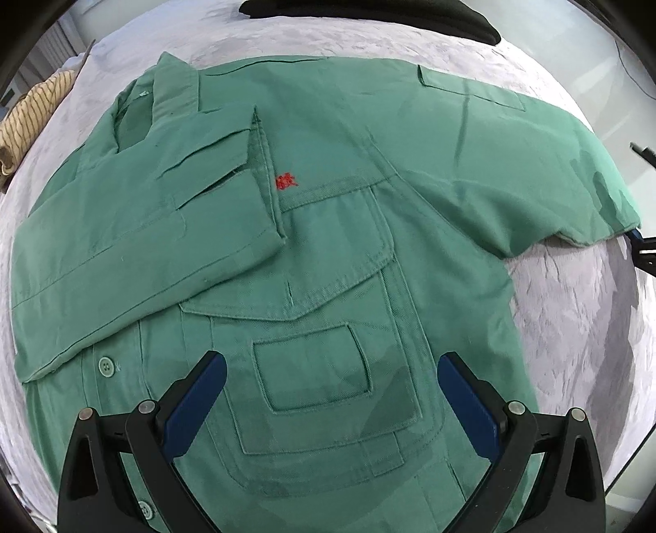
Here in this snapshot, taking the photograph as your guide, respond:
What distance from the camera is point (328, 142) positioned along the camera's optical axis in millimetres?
186

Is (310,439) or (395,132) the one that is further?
(395,132)

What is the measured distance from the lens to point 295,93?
0.641ft

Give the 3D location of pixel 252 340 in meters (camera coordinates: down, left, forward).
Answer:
(0.041, 0.049, 0.156)

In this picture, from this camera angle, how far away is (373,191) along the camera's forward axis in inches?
6.93

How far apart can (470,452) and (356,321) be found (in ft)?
0.433

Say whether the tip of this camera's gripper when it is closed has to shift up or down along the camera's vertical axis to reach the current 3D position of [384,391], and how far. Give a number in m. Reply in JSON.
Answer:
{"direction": "down", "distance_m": 0.037}

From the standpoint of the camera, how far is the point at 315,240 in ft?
0.560

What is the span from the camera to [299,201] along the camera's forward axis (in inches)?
6.94

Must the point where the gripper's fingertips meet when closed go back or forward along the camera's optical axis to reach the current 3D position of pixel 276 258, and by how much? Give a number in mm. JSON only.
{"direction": "forward", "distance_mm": 38}

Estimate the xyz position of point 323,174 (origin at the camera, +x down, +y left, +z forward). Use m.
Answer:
(-0.078, 0.003, 0.179)

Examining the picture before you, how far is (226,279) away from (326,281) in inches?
2.70

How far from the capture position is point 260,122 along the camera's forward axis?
0.190m

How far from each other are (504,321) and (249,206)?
0.661 ft

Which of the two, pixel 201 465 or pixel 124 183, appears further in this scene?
pixel 124 183

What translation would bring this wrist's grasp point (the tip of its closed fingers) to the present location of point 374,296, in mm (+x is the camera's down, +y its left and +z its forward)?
(-22, -30, 30)

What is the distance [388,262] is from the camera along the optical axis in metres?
0.164

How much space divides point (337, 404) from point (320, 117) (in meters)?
0.225

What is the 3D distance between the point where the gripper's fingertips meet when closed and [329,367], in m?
0.031

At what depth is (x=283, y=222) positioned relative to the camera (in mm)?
173

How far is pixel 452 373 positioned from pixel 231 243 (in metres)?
0.152

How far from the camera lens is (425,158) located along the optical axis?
17.8cm

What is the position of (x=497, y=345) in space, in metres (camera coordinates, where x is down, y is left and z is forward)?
(0.047, -0.119, 0.144)

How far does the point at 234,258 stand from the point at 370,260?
9.1 centimetres
